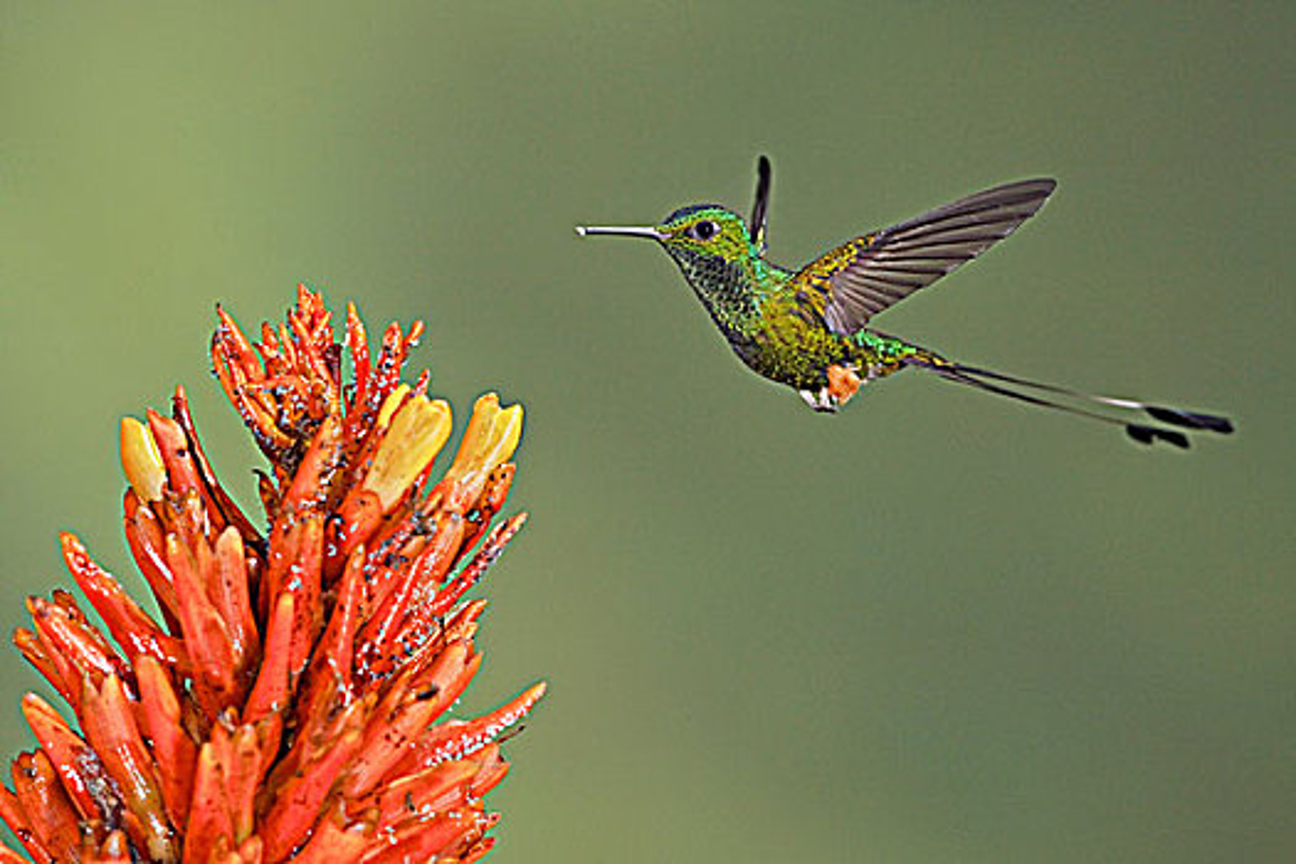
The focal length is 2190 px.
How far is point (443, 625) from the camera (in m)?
0.31
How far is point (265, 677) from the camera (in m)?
0.29
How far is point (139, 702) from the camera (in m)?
0.29
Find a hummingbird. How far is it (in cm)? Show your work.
Pixel: (857, 290)
Opposite edges: (576, 230), (1228, 423)
Apparent span = sqrt((1228 - 576)^2 + (423 - 230)^2) = 680 px
Real span ≈ 12.0 cm
Distance = focal length * real span / apparent span = 2190 * 12.0 / 680 = 38.6 cm
